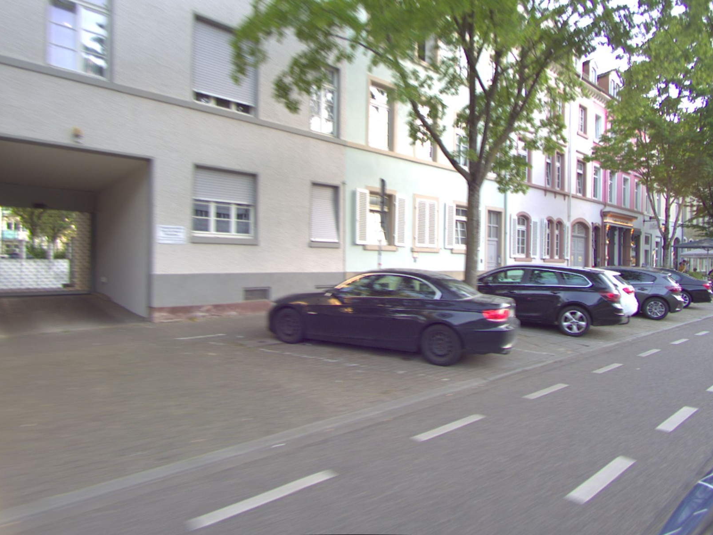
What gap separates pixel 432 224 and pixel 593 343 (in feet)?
24.8

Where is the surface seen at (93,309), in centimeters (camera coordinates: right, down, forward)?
(-654, 100, 1104)

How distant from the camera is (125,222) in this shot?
1153cm

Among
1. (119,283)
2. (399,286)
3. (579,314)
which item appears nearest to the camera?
(399,286)

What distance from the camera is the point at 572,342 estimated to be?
28.5ft

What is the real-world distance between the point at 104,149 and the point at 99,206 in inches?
244

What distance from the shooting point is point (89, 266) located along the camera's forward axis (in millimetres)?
14610

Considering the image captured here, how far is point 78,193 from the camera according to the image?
47.1 ft

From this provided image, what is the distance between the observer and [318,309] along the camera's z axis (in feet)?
24.7

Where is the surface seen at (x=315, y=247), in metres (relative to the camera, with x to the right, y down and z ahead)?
(-1.12, -0.54, 12.20)

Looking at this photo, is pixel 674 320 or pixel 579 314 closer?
pixel 579 314

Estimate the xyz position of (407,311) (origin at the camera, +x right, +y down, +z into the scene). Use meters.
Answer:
(0.79, 0.65, 6.76)

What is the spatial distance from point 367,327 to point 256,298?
481cm

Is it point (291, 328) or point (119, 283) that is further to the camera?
point (119, 283)

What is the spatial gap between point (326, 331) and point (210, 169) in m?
5.23

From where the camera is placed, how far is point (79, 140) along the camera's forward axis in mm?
8522

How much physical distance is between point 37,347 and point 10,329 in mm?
1870

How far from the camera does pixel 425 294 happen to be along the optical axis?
26.9 ft

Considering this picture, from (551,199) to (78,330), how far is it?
65.1 ft

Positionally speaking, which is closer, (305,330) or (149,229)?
(305,330)

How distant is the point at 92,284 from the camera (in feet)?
48.1

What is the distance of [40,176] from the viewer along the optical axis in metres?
12.2

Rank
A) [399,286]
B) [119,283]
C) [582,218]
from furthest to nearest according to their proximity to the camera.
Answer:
[582,218] → [119,283] → [399,286]
